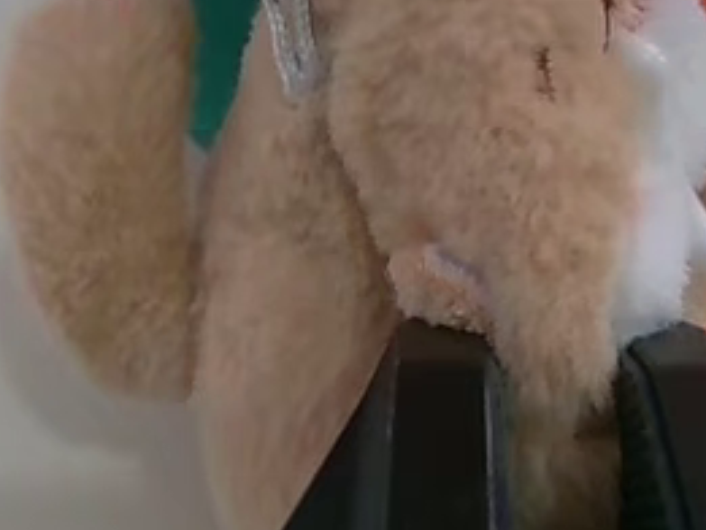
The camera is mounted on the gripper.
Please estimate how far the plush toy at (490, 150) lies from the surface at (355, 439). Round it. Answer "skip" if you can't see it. ~3cm
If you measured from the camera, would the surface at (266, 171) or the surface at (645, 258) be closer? The surface at (645, 258)
